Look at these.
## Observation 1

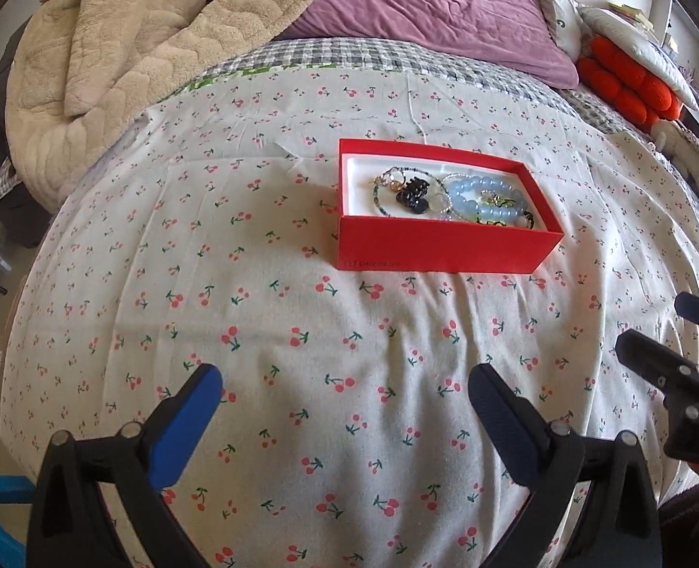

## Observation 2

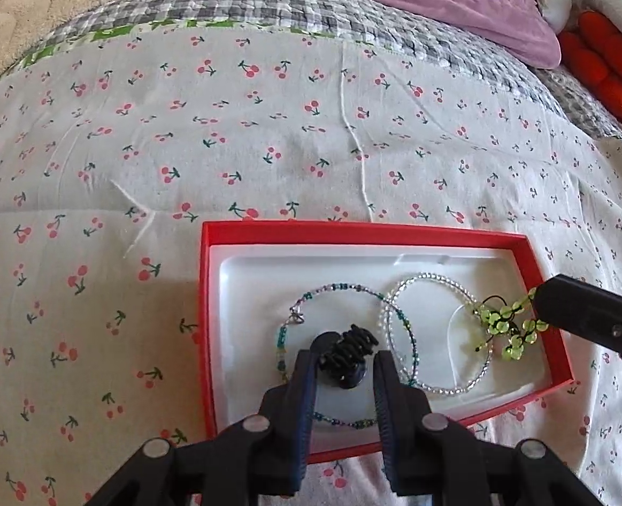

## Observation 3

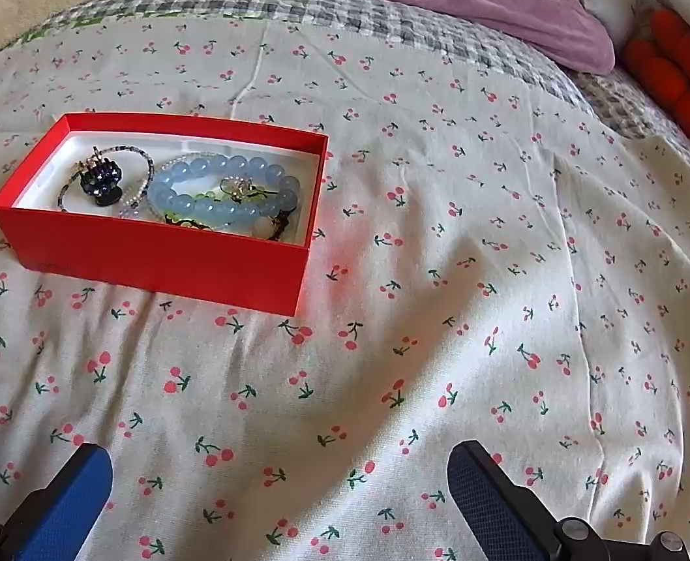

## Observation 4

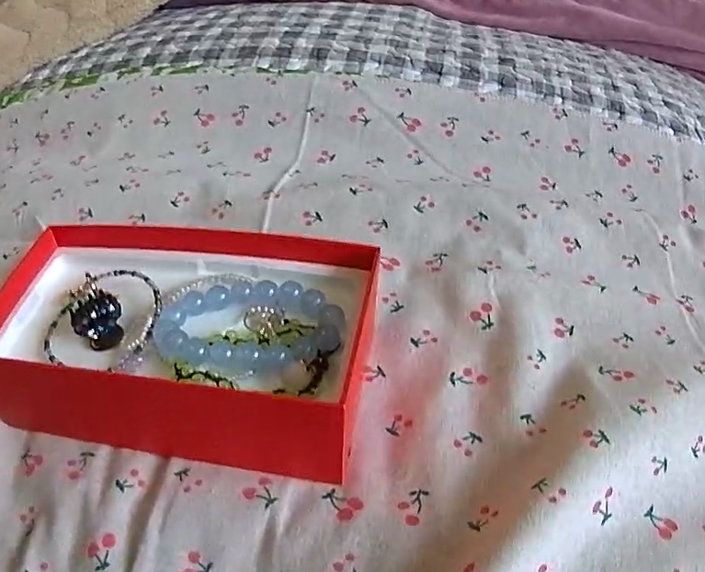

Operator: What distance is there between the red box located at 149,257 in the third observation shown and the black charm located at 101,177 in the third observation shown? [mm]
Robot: approx. 56mm
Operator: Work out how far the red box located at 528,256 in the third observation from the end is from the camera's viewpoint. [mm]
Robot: approx. 163mm
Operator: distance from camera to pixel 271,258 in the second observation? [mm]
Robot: approx. 139mm
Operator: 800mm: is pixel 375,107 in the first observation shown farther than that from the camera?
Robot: no
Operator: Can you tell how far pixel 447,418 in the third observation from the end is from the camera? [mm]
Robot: approx. 71mm
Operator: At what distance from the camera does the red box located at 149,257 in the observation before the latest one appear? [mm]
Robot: approx. 180mm
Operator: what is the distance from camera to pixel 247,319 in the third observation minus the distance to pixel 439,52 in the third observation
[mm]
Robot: approx. -188mm
